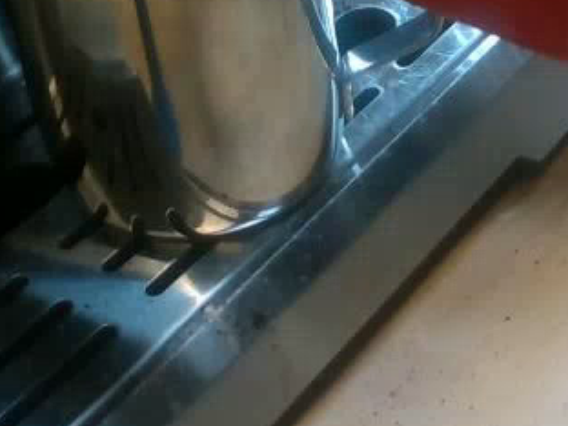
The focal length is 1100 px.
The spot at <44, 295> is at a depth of 28.1 cm.
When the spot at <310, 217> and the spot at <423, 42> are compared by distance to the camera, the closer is the spot at <310, 217>.
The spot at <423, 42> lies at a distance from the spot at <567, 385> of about 11.2 cm.
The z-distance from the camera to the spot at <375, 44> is 34.3 cm.
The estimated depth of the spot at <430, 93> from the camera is 32.1 cm.
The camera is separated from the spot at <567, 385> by 30.8 cm.
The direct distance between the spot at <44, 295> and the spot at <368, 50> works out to 12.7 cm.
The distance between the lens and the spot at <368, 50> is 34.1 cm.
